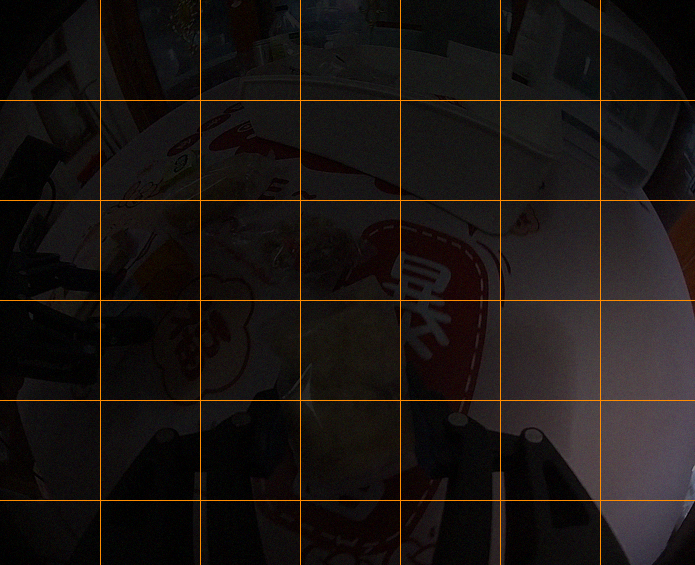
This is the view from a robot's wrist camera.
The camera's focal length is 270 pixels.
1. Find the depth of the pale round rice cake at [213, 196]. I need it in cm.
~17.6 cm.
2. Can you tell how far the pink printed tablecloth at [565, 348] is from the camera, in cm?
~13.3 cm.
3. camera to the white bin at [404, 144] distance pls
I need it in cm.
~15.9 cm.
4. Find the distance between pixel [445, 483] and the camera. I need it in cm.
~10.4 cm.
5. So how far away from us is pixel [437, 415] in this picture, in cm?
~7.9 cm.
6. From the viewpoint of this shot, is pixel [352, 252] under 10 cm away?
No.
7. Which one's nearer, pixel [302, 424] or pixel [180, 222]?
Pixel [302, 424].
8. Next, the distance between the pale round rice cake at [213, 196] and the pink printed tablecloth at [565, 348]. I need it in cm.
~27.9 cm.
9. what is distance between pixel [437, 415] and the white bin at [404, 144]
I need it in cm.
~16.7 cm.
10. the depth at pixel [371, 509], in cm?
~10.0 cm.
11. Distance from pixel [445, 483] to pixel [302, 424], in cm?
~8.2 cm.
